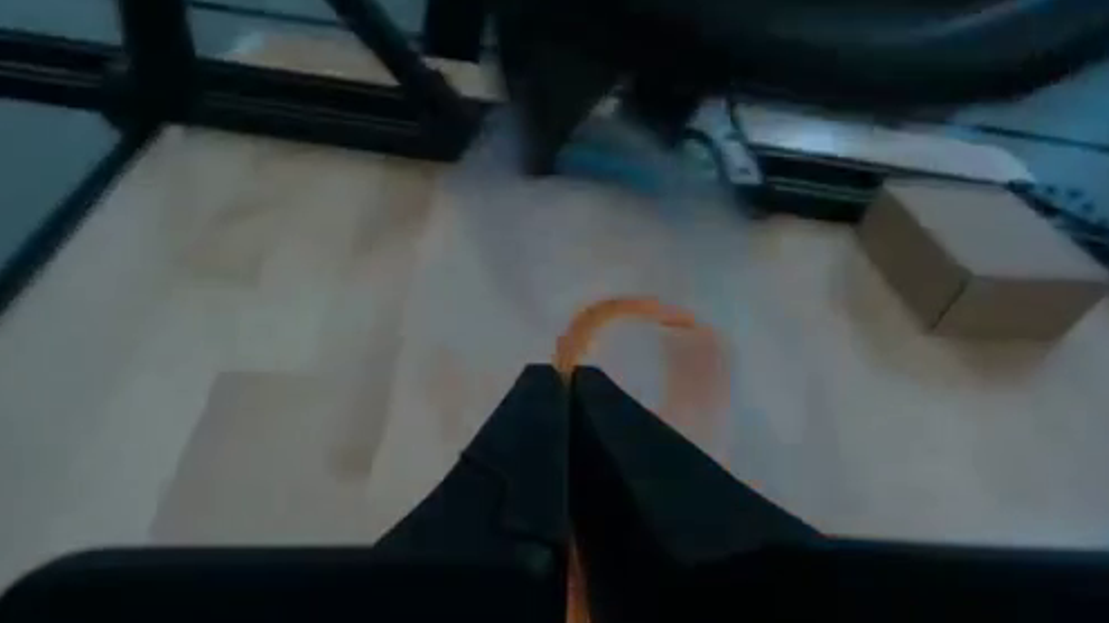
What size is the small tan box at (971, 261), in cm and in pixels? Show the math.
True size ≈ 14.6 cm
Endpoints: (884, 188), (1061, 336)
Apparent size = √((1061 - 884)² + (336 - 188)²) = 231 px
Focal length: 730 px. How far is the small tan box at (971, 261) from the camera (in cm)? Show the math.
Depth = focal length × true size / apparent size = 730 × 14.6 / 231 = 46.1 cm
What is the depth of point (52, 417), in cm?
32.7
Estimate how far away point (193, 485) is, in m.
0.312
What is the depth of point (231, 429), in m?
0.337
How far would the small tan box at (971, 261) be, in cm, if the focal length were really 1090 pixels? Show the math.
Depth = focal length × true size / apparent size = 1090 × 14.6 / 231 = 68.9 cm
